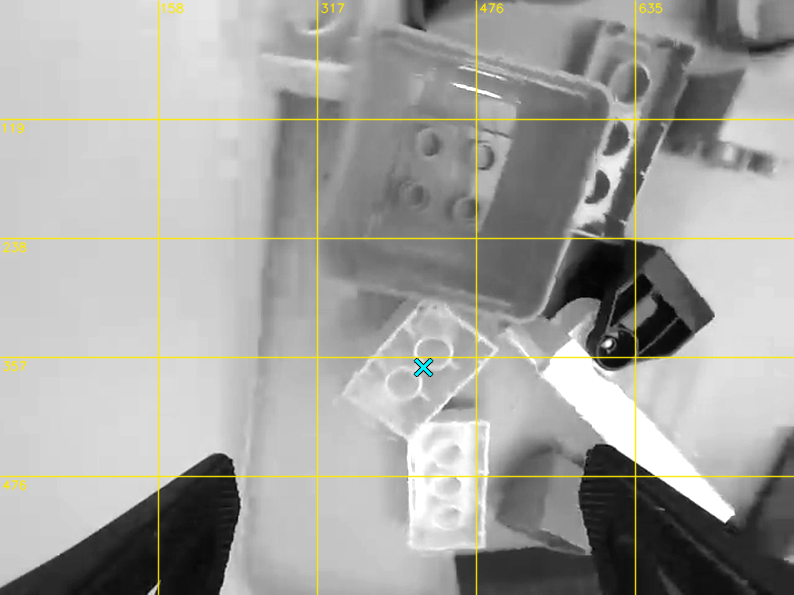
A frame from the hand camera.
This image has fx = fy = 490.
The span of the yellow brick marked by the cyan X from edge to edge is 3.1 cm.
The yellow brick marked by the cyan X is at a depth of 16.8 cm.
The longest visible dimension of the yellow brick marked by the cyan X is 4.7 cm.
